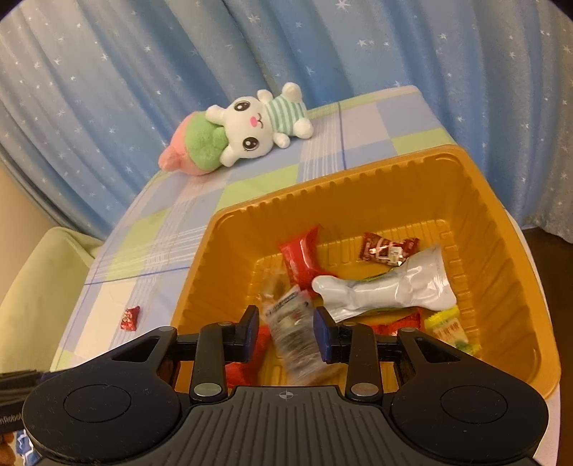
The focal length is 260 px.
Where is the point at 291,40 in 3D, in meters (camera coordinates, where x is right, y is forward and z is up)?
(0.013, 0.518, 0.513)

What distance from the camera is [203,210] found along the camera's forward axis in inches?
18.12

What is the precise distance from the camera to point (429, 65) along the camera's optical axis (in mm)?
496

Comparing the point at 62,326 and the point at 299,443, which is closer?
the point at 299,443

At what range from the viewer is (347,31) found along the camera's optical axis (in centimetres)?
44.2

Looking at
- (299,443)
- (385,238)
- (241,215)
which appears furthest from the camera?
(241,215)

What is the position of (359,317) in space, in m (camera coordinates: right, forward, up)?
(0.059, 0.207, -0.056)

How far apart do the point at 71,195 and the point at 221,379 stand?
1527 mm

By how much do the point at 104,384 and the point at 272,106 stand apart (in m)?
0.494

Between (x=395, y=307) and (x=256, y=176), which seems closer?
(x=395, y=307)

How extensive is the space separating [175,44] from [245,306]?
74.7 cm

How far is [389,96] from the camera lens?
0.457 meters

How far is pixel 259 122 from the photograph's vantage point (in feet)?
1.457

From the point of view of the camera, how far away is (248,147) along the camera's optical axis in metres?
0.464

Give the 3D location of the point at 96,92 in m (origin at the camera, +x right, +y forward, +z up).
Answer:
(-0.634, 0.612, 0.520)

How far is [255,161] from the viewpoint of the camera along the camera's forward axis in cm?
49.1

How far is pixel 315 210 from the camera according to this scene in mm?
264

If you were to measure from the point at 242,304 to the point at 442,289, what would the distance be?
0.643ft

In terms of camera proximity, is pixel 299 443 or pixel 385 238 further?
pixel 385 238

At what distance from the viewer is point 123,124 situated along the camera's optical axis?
2.354 feet

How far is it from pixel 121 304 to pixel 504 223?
521 mm

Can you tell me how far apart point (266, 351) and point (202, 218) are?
0.286m

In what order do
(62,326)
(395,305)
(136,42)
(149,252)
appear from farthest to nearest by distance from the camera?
(62,326), (136,42), (149,252), (395,305)
